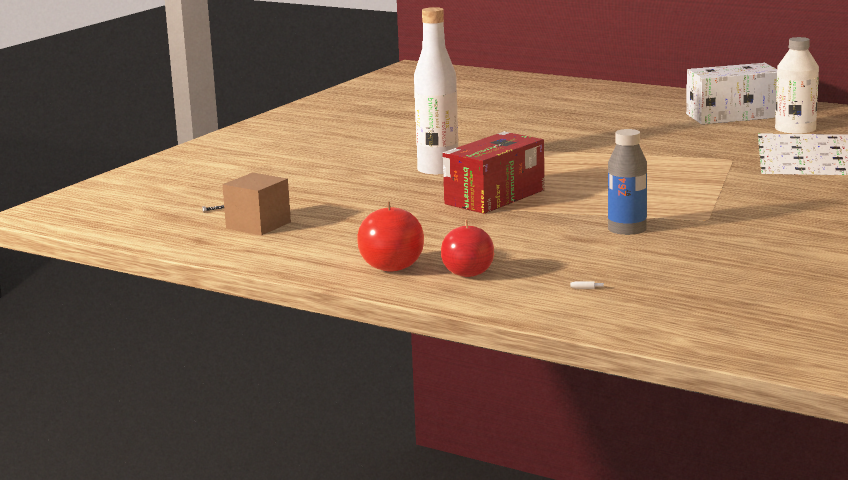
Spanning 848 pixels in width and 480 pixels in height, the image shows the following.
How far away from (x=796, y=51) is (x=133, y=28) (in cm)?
559.0

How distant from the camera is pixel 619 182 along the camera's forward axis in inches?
75.89

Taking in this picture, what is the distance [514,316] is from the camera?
170.5 cm

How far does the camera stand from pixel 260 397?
136.12 inches

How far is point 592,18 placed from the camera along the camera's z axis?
8.868ft

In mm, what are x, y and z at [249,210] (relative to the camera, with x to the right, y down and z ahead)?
(-223, -38, 1997)

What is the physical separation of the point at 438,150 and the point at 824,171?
21.19 inches

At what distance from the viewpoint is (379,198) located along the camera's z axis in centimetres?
212.7

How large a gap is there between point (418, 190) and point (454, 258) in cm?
36.9

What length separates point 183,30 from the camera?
4.65 m

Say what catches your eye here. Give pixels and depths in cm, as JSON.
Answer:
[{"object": "block", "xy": [256, 203], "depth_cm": 198.6}, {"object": "bottle", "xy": [797, 89], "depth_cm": 233.4}]

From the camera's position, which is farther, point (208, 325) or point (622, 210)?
point (208, 325)

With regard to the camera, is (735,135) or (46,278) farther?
(46,278)

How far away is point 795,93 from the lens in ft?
7.67

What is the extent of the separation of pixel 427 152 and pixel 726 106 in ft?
1.69

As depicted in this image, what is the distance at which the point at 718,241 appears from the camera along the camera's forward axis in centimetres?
191.0

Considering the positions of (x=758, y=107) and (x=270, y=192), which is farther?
(x=758, y=107)

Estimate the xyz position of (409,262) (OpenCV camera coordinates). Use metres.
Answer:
(-0.017, 0.026, 1.834)
